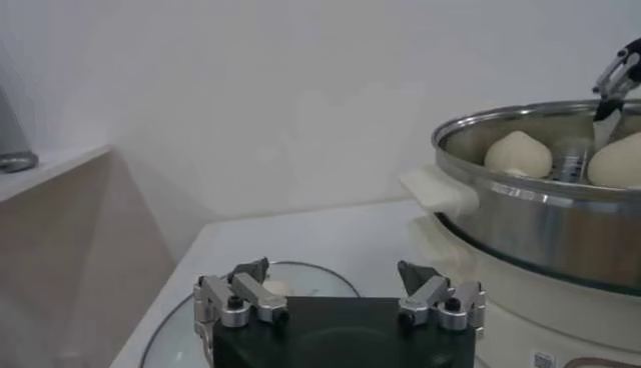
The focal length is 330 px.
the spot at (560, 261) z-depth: 9.1 in
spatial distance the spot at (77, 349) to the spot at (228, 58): 34.5 in
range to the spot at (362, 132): 25.6 in
